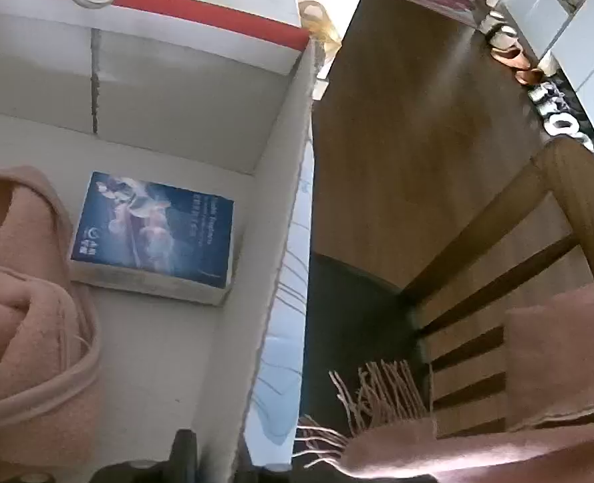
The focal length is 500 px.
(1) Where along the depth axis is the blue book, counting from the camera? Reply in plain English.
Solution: I'd estimate 21.9 centimetres.
